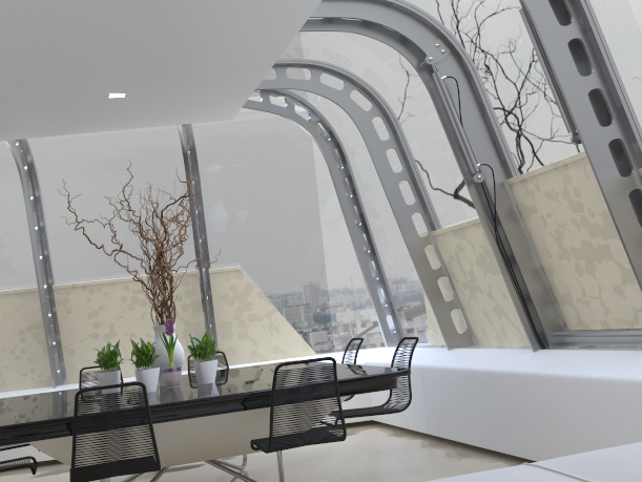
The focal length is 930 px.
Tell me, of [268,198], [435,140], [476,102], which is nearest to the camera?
[476,102]

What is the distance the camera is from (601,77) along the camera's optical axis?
16.4 ft

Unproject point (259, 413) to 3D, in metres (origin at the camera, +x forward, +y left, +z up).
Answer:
(5.69, 0.37, -1.03)

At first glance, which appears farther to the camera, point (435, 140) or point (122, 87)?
point (435, 140)

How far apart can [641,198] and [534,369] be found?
143 centimetres

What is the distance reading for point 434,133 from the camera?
7.30m

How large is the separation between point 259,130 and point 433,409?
3326 millimetres

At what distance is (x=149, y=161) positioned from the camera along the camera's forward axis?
30.7 ft

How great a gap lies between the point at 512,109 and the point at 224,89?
2.24 meters

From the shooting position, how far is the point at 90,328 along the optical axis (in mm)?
9627

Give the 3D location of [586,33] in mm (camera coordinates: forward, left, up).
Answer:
(4987, -1457, 1142)

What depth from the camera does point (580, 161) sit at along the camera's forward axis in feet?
17.8

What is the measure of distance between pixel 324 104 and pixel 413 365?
2608 mm

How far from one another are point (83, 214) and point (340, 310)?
2.77 meters

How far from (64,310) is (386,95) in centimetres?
407

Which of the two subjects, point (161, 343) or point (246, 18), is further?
point (161, 343)

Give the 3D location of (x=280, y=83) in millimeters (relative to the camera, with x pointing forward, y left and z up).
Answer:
(7735, 338, 1309)

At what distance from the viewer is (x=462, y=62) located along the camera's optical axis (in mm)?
6369

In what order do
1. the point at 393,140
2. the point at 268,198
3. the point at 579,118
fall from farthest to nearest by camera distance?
the point at 268,198 → the point at 393,140 → the point at 579,118

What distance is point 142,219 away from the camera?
950 centimetres

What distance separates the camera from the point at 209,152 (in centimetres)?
936

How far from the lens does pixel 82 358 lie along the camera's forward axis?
31.8 ft
